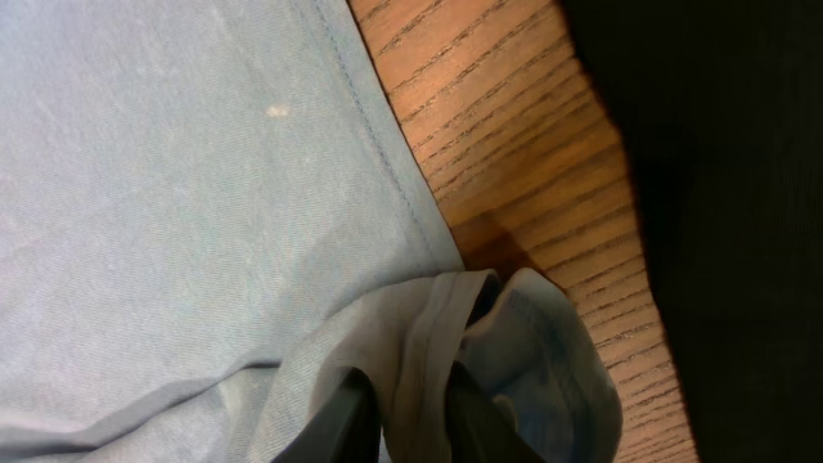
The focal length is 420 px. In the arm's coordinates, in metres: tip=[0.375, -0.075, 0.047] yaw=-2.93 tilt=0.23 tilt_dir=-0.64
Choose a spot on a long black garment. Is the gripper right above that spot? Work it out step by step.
Long black garment: at (704, 66)
Going straight down, the gripper lands at: (407, 383)
Gap right in the image ≈ 0.070 m
Gap up in the image ≈ 0.072 m
Image right, in the arm's axes = (cos(yaw), sin(yaw)) = (cos(-2.93), sin(-2.93)) = (-0.978, -0.210)
Image up, in the arm's axes = (-sin(yaw), cos(yaw)) = (0.210, -0.978)
Move = gap right × image right + gap up × image up = 0.070 × (-0.978, -0.210) + 0.072 × (0.210, -0.978) = (-0.053, -0.085) m
New position = tip + move = (0.375, -0.075) + (-0.053, -0.085) = (0.322, -0.160) m
Length of the move = √((-0.053)² + (-0.085)²) = 0.100 m
Lined up (within 0.02 m)? 0.100 ≥ 0.02, so no
